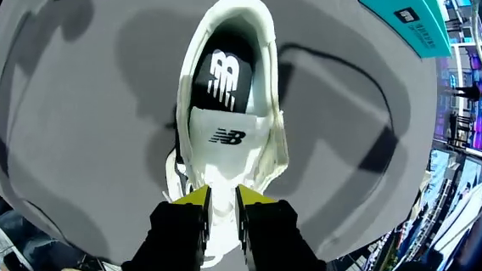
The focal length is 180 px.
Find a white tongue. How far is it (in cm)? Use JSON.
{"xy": [228, 141], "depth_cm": 12.8}
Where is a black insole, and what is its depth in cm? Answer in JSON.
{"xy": [224, 70], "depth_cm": 17.4}
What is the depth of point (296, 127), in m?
0.24
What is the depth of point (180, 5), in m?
0.20
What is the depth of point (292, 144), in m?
0.24
